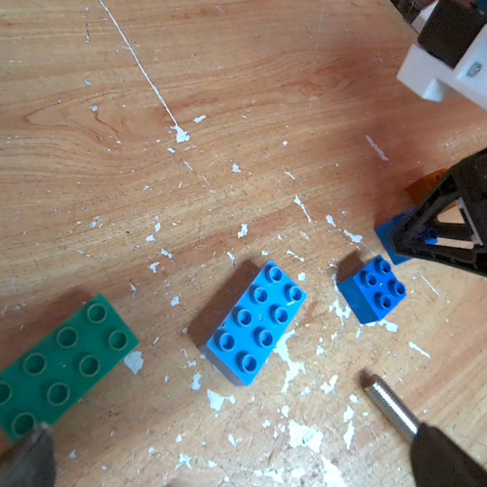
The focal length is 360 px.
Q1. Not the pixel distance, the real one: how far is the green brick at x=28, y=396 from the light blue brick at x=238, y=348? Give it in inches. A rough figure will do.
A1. That's roughly 4 inches.

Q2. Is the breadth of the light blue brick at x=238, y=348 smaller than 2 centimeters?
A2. no

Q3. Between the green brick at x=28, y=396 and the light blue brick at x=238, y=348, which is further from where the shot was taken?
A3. The light blue brick.

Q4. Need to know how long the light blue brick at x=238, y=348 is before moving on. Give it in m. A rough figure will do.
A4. It measures roughly 0.07 meters.

